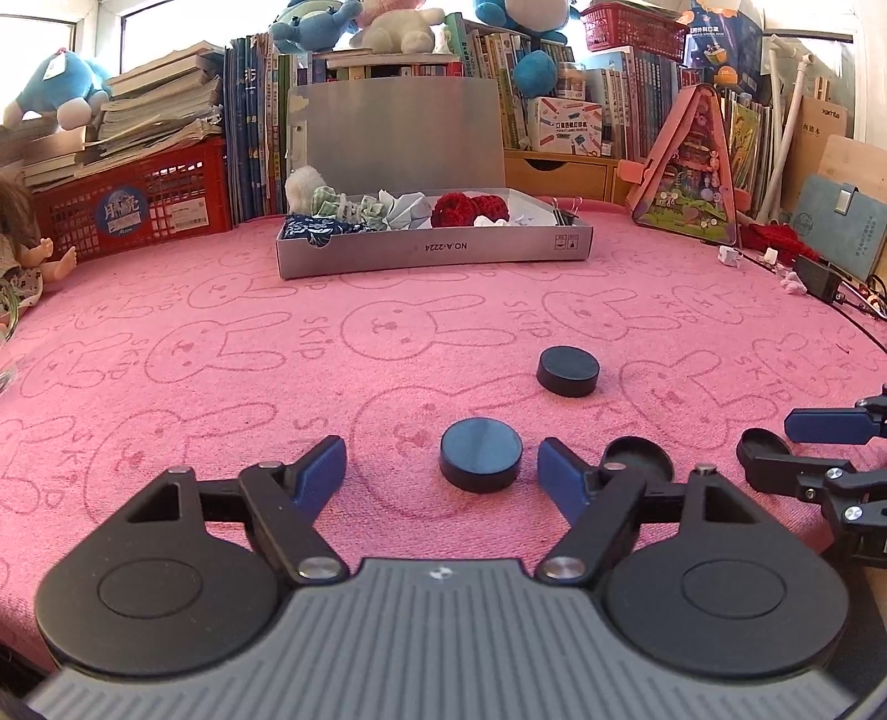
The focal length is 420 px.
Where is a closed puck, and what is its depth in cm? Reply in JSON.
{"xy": [481, 454], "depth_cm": 15.6}
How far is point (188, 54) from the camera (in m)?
0.378
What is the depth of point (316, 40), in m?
0.492
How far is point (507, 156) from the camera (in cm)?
59.8
